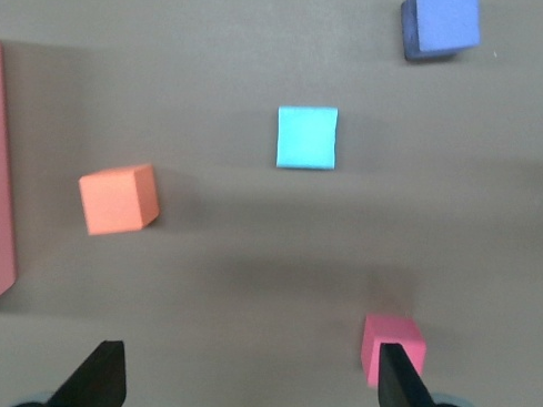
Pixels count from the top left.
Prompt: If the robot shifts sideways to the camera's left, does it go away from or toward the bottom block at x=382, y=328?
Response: away from

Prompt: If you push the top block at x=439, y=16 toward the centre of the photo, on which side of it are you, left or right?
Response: right

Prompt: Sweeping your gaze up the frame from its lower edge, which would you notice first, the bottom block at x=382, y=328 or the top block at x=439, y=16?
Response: the bottom block

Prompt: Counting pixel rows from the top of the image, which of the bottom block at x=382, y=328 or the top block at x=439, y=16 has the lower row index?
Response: the top block

